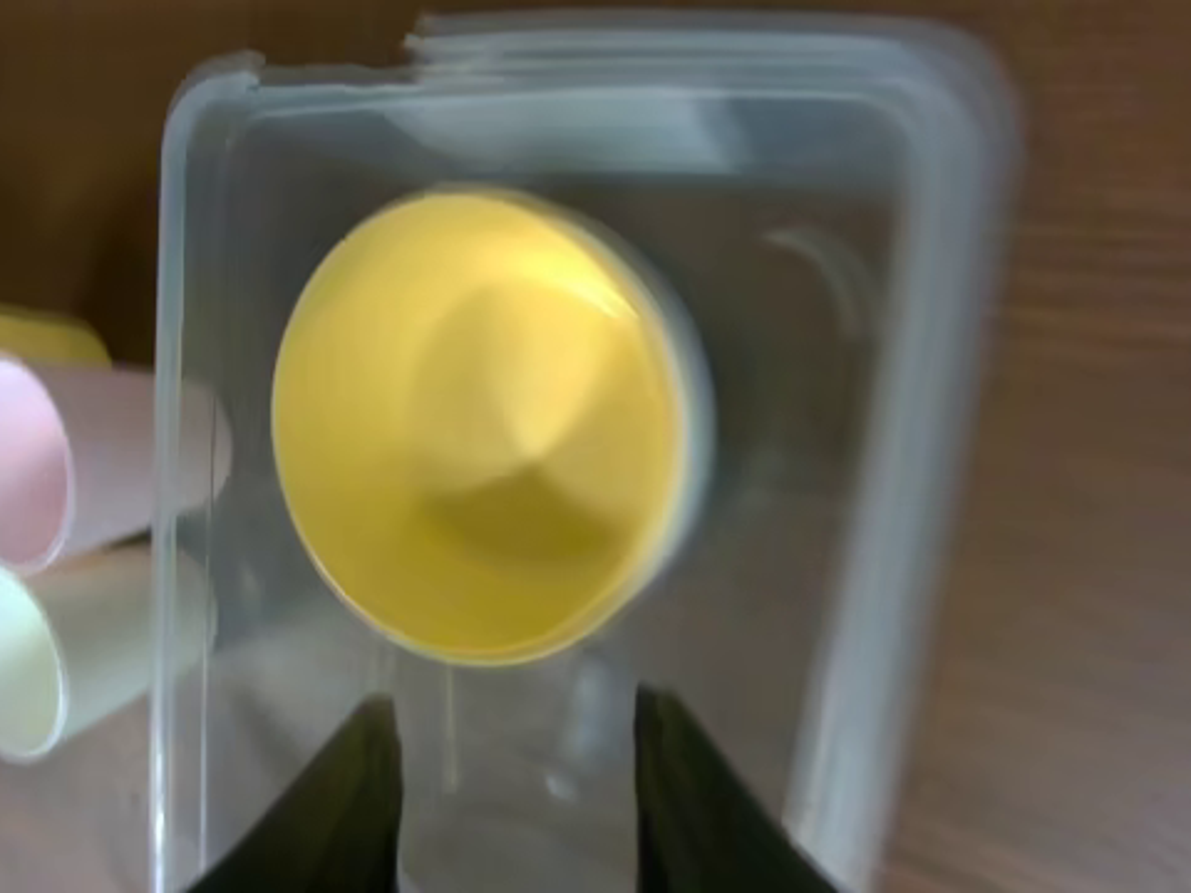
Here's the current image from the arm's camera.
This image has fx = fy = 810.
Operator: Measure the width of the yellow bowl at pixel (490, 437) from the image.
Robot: About 12 centimeters
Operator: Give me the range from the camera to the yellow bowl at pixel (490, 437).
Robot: About 26 centimeters
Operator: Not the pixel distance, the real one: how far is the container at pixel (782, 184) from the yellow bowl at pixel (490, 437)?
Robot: About 11 centimeters
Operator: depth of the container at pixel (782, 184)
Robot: About 23 centimeters
